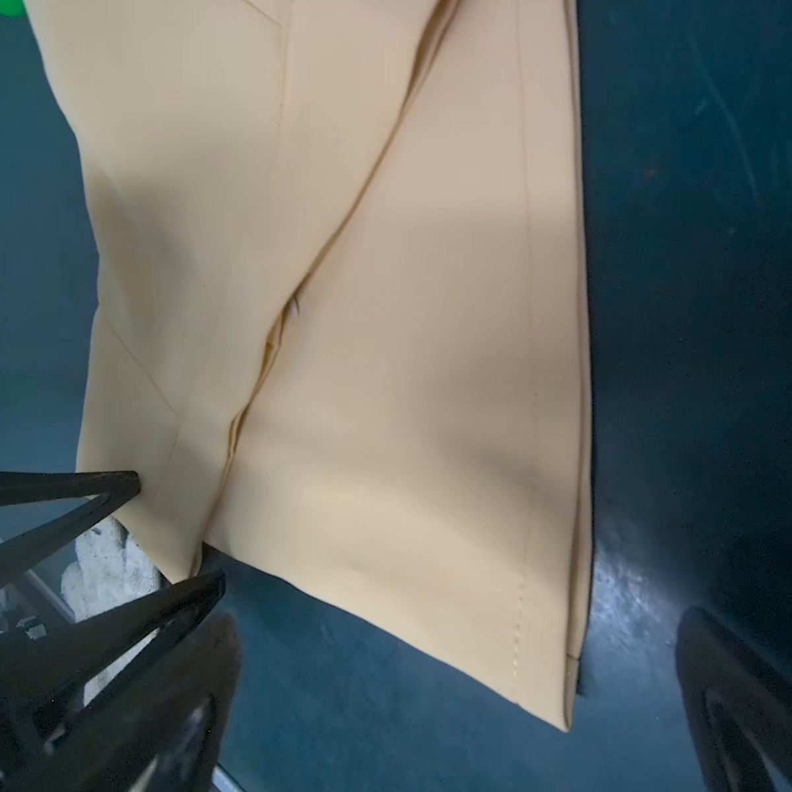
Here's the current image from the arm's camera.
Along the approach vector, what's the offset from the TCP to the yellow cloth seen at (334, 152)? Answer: 10.1 centimeters
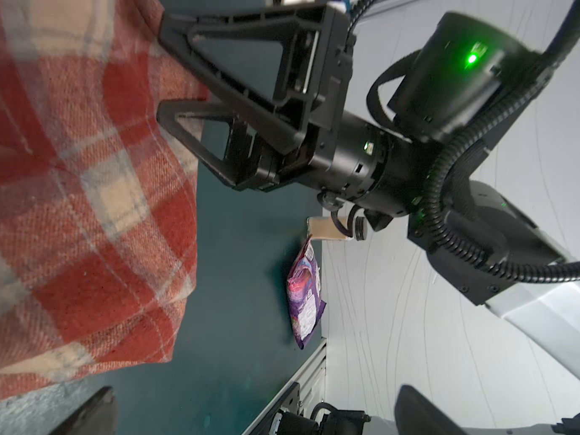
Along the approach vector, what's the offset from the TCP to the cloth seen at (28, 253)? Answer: 5.1 centimeters
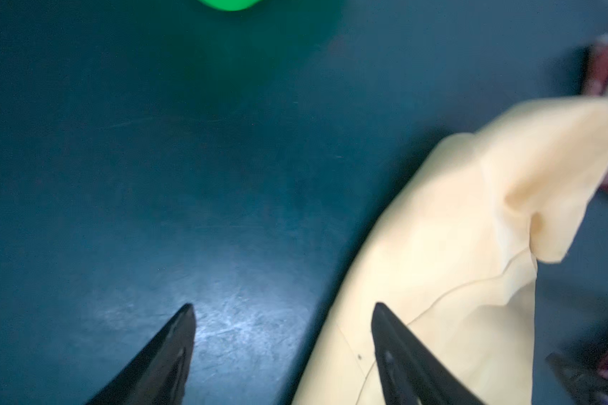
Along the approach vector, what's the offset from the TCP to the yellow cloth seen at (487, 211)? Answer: 13.9 centimeters
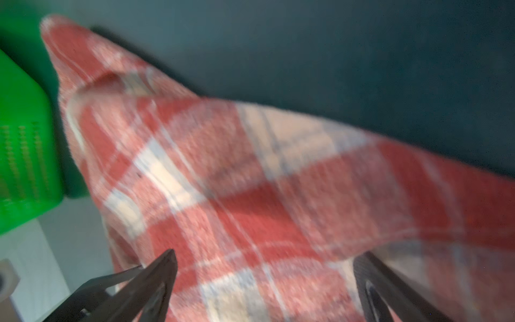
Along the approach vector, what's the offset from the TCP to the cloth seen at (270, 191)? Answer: 2.5 centimeters
